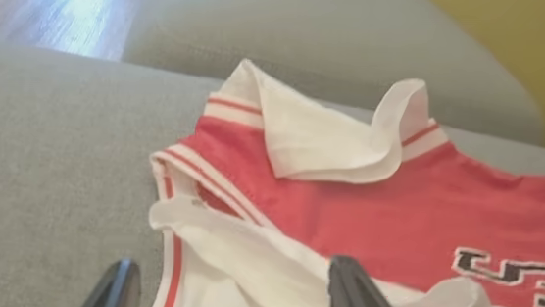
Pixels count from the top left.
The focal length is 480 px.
| dist the spot at (537, 83) to the spot at (361, 95) (cm) | 35 |
| est. distance the spot at (222, 123) to the spot at (278, 264) (cm) | 12 |
| Distance (the spot at (117, 38), the spot at (394, 100)) (cm) | 123 |
| farther from camera (the spot at (143, 88) vs the spot at (537, 83)) | spot at (537, 83) |
